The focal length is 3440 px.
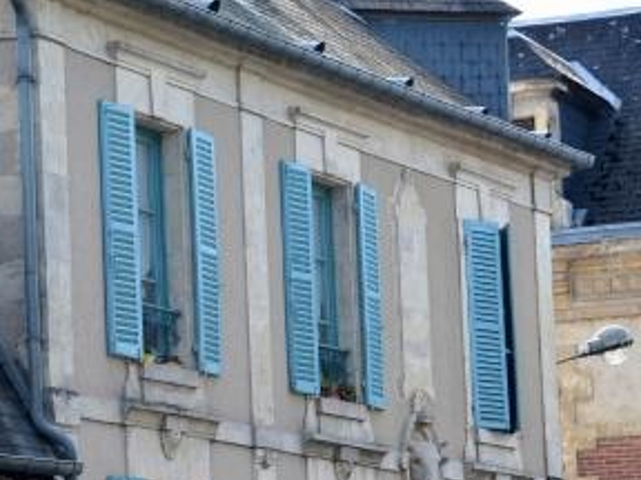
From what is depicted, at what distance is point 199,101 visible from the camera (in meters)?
21.4

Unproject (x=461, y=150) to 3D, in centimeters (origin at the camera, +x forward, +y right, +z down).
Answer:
(2484, 102, -65)

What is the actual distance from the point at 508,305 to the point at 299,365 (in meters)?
3.68

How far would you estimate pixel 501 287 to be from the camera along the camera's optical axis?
25154 millimetres

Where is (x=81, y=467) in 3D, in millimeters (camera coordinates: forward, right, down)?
(19091, -1330, 1269)

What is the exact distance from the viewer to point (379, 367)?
2299 cm

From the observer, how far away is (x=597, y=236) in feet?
109

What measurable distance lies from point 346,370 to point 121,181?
3.13 m

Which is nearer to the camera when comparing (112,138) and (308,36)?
(112,138)

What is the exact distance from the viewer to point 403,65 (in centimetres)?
2609

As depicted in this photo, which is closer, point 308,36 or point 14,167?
point 14,167

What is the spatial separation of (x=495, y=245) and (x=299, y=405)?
353cm

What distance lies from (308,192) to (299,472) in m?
1.87

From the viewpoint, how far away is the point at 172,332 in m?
20.8

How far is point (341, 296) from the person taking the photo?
22914 mm

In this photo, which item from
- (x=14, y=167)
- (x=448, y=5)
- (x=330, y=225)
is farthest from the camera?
(x=448, y=5)

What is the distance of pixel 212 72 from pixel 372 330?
2379 mm

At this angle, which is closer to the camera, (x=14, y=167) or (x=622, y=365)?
(x=14, y=167)

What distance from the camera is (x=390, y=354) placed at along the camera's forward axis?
76.3 ft

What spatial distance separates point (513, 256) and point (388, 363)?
2.60 m

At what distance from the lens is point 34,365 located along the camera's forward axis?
19204 millimetres

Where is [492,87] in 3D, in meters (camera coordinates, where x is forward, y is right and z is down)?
(26.93, 1.34, -1.19)

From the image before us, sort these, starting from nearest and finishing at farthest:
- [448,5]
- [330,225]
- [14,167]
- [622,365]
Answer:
[14,167], [330,225], [448,5], [622,365]
